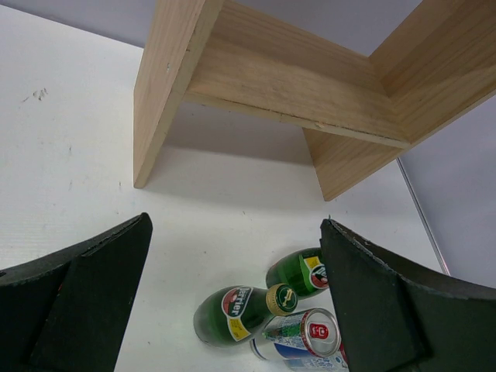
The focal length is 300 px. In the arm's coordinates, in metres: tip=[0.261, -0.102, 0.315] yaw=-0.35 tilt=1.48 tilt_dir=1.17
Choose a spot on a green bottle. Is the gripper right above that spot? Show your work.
Green bottle: pixel (228, 319)
Spot straight below the gripper: (128, 319)
Error right in the picture ~ 0.089 m
Error up in the picture ~ -0.007 m
Picture right, in the arm's axes = (cos(yaw), sin(yaw)) = (cos(-0.35), sin(-0.35)) = (0.939, -0.343)
Picture up, in the arm's axes = (-sin(yaw), cos(yaw)) = (0.343, 0.939)
Move = error right * picture right + error up * picture up = 0.089 * (0.939, -0.343) + (-0.007) * (0.343, 0.939) = (0.081, -0.037) m
New position = tip + move = (0.261, -0.102) + (0.081, -0.037) = (0.342, -0.139) m
Length of the move = sqrt(0.081**2 + (-0.037)**2) = 0.089 m
Lined up (within 0.02 m)? 0.089 >= 0.02, so no
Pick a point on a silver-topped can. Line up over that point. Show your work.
Silver-topped can: pixel (307, 333)
Spot straight below the gripper: (128, 319)
Error right in the picture ~ 0.174 m
Error up in the picture ~ -0.017 m
Picture right, in the arm's axes = (cos(yaw), sin(yaw)) = (cos(-0.35), sin(-0.35)) = (0.939, -0.343)
Picture up, in the arm's axes = (-sin(yaw), cos(yaw)) = (0.343, 0.939)
Move = error right * picture right + error up * picture up = 0.174 * (0.939, -0.343) + (-0.017) * (0.343, 0.939) = (0.158, -0.076) m
New position = tip + move = (0.261, -0.102) + (0.158, -0.076) = (0.419, -0.178) m
Length of the move = sqrt(0.158**2 + (-0.076)**2) = 0.175 m
Lined up already (within 0.02 m)? 0.175 >= 0.02, so no
